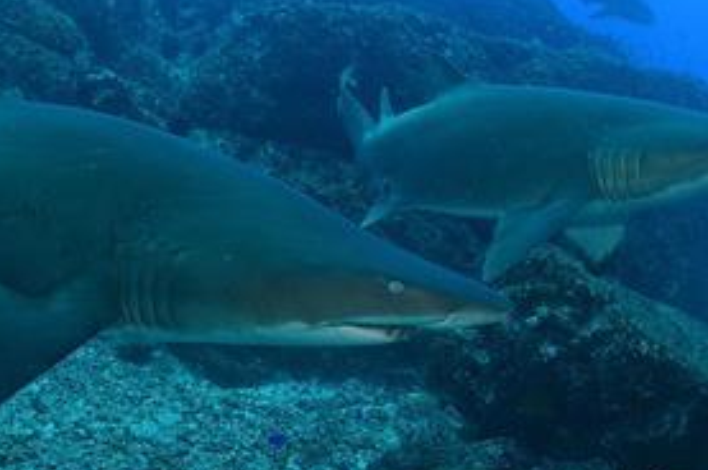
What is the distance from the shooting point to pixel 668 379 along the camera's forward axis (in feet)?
21.6

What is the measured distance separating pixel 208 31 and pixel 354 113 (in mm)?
13257

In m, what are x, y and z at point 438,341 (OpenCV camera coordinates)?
(0.62, 0.78, 7.74)

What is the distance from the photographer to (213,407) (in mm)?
8230

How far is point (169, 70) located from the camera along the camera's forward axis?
16.7 m

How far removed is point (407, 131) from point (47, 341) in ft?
13.2

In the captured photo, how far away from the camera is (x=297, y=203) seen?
4086 mm

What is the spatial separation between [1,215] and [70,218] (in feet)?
1.17

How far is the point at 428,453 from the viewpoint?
22.4 ft

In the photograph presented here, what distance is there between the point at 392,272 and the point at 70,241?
1325 millimetres

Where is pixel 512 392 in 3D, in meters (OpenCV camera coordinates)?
(1.08, 1.07, 7.15)

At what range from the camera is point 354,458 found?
288 inches

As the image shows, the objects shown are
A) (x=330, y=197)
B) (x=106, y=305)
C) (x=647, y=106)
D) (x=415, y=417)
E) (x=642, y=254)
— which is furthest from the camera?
(x=642, y=254)

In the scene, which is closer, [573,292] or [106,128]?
[106,128]

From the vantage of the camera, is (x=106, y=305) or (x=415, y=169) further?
(x=415, y=169)

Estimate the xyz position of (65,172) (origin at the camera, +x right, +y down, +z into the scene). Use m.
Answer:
(-1.14, -0.24, 4.29)

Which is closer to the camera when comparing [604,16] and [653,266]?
[653,266]

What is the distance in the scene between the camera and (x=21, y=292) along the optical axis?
4.11 metres

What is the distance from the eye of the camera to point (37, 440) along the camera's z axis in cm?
667

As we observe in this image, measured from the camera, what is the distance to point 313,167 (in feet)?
35.4

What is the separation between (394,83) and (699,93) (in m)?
11.0

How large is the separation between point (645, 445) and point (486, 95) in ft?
8.14

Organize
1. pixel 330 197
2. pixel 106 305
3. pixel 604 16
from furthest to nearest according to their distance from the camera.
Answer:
pixel 604 16
pixel 330 197
pixel 106 305
